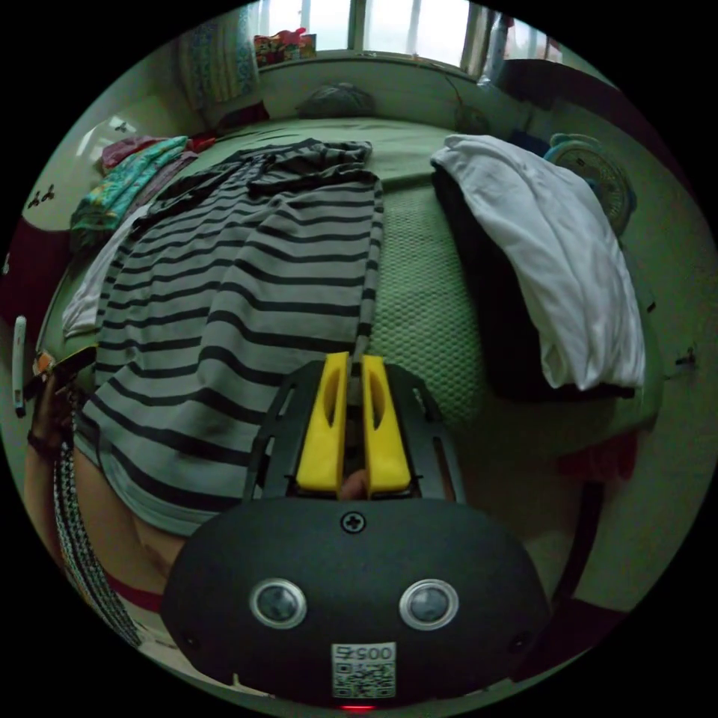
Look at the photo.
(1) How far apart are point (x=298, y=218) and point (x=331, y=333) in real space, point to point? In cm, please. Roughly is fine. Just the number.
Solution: 20
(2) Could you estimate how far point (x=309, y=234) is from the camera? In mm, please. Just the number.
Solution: 243
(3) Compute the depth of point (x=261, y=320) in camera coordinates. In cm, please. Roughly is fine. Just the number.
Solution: 20
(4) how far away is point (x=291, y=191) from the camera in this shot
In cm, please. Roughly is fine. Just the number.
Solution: 28
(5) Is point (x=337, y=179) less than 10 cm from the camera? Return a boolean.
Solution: False
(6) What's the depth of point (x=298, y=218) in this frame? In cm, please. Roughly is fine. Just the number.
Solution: 25
